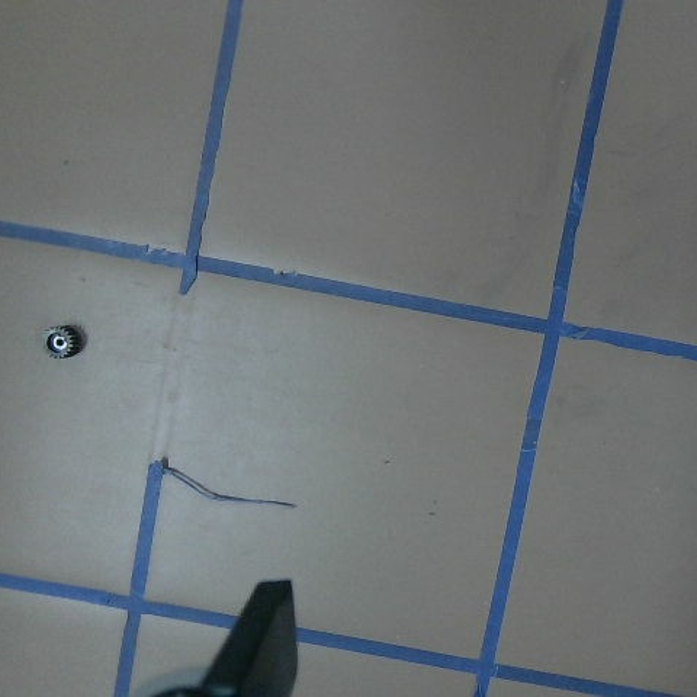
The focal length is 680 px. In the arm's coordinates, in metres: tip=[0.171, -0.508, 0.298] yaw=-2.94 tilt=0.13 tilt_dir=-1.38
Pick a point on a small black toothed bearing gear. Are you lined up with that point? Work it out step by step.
Small black toothed bearing gear: at (63, 340)
Spot straight below the gripper: (465, 443)
Offset right in the image ≈ -0.271 m
Offset up in the image ≈ 0.075 m
Image right, in the arm's axes = (cos(yaw), sin(yaw)) = (cos(-2.94), sin(-2.94)) = (-0.980, -0.200)
Image up, in the arm's axes = (-sin(yaw), cos(yaw)) = (0.200, -0.980)
Move = offset right × image right + offset up × image up = -0.271 × (-0.980, -0.200) + 0.075 × (0.200, -0.980) = (0.281, -0.019) m
New position = tip + move = (0.171, -0.508) + (0.281, -0.019) = (0.452, -0.527) m
Distance to move = √(0.281² + (-0.019)²) = 0.282 m
Lined up (within 0.02 m)? 0.282 ≥ 0.02, so no
